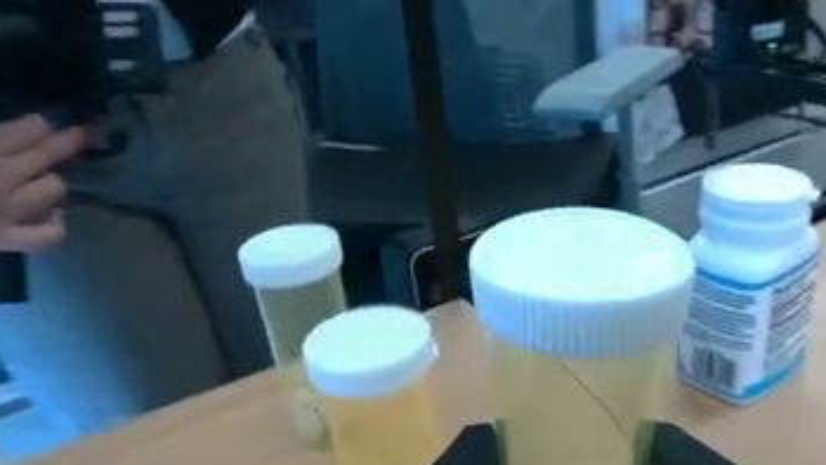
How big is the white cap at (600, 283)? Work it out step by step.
Physical size ~ 2.4 cm
Opposite edges: (473, 283), (690, 283)
Size in pixels = 690 - 473 = 217 px
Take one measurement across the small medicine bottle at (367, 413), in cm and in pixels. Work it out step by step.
Physical size ~ 2.3 cm
Opposite edges: (328, 426), (431, 392)
Size in pixels = sqrt((431 - 328)**2 + (426 - 392)**2) = 108 px
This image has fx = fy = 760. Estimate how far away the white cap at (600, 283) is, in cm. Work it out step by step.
Depth = focal length * physical size / size in pixels = 760 * 2.4 / 217 = 8.4 cm
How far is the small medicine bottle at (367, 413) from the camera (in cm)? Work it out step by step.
Depth = focal length * physical size / size in pixels = 760 * 2.3 / 108 = 16.2 cm
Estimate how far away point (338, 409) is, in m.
0.158
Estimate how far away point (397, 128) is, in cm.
135.5
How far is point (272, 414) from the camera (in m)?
0.244
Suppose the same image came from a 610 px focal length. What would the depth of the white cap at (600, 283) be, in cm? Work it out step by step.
Depth = focal length * physical size / size in pixels = 610 * 2.4 / 217 = 6.7 cm
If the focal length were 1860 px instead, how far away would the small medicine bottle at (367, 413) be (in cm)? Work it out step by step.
Depth = focal length * physical size / size in pixels = 1860 * 2.3 / 108 = 39.6 cm
